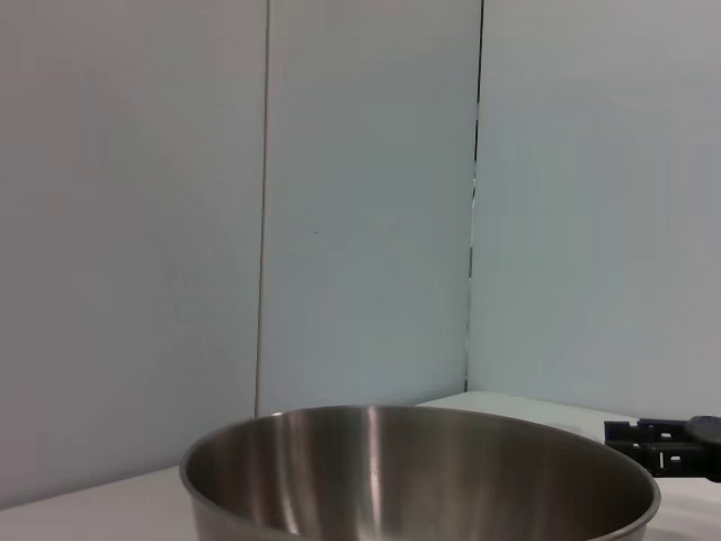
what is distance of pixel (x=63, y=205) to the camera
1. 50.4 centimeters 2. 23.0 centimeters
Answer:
1. 50.4 centimeters
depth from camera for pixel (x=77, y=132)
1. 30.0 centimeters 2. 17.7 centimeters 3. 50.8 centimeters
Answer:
3. 50.8 centimeters
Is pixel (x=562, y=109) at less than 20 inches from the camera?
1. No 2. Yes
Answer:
1. No
